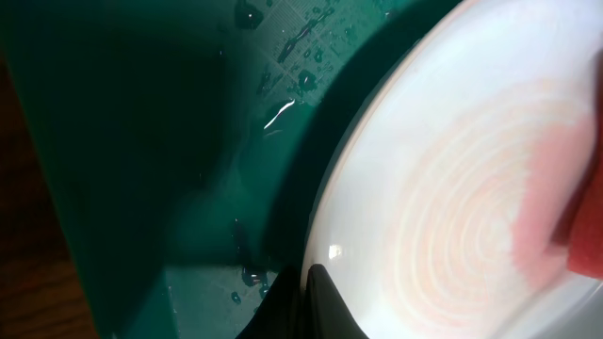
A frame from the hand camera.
Question: Determine the distance from the spot at <263, 81> to the spot at <503, 94>. (Unit: inches) Answer in JSON.
Answer: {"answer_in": 3.1}

Question: Determine the distance from the spot at <350, 131> to the spot at <267, 321>. (Unit: inches) Answer in JSON.
Answer: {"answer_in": 2.2}

Question: Determine the distance from the spot at <206, 216> to the spot at <407, 226>. (Unit: inches) Answer in JSON.
Answer: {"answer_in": 2.6}

Question: Please report the distance between the lens and the spot at <407, 226>. (Unit: inches) Answer in JSON.
Answer: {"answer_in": 4.2}

